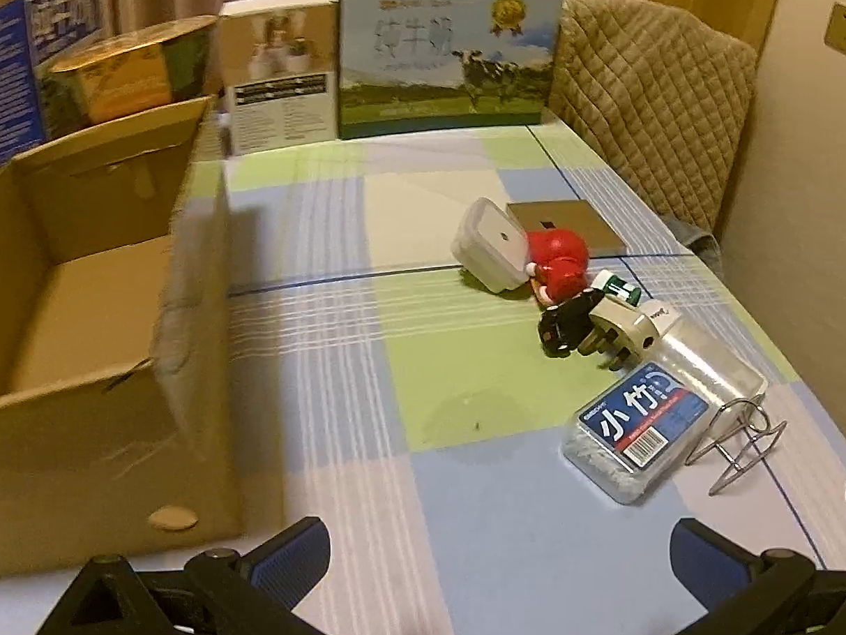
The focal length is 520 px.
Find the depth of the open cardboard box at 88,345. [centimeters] 31
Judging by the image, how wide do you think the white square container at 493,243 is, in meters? 0.07
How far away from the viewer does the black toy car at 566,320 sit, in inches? 14
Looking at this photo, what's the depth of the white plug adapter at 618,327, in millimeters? 329
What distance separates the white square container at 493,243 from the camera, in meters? 0.38
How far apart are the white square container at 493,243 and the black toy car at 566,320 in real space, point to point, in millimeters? 83
